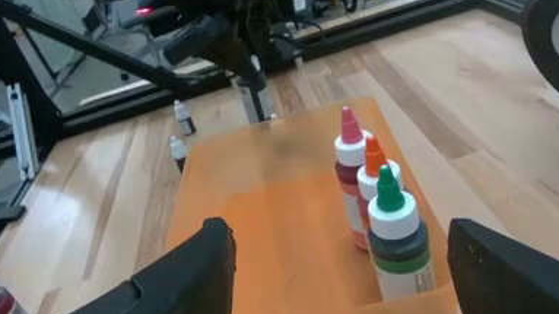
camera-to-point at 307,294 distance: 35.5 centimetres
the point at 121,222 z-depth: 51.8 centimetres
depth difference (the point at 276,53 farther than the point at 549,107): 29.0 centimetres
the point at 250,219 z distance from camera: 45.6 centimetres
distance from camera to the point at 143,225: 50.0 centimetres
